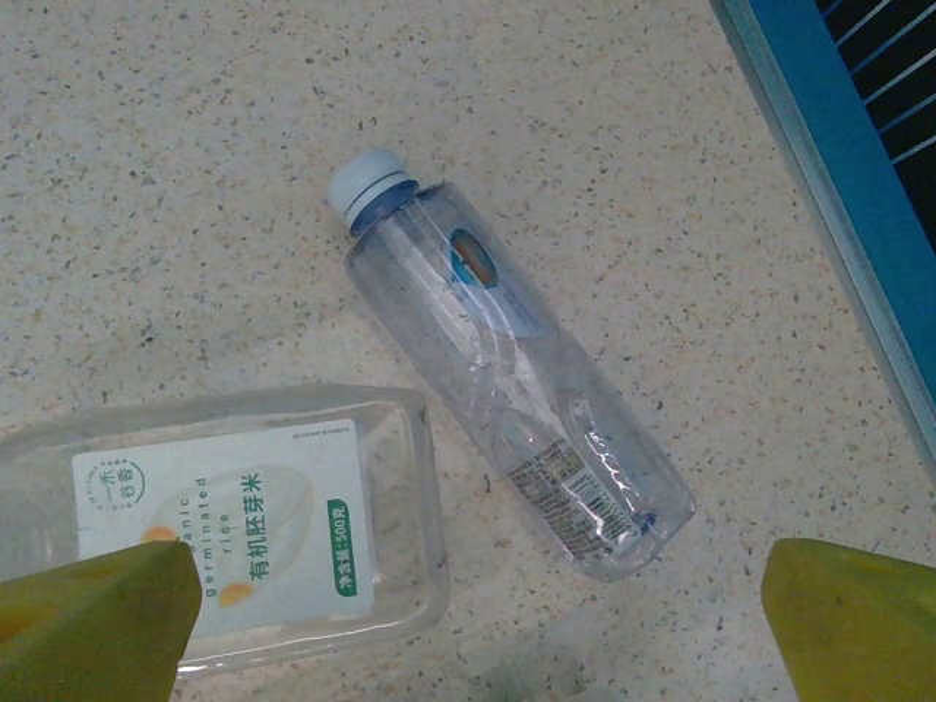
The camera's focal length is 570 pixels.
**Question:** From the gripper's fingertips, what is the position of the white-capped bottle, in cm? Axes: x forward, y right, z down.
**Answer:** [10.8, 1.7, -2.4]

**Question:** Please provide the camera-relative position of the white label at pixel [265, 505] as an (x, y, z) triple in cm, using the convention x forward, y right, z down.
**Answer:** [18.0, -6.5, 4.7]

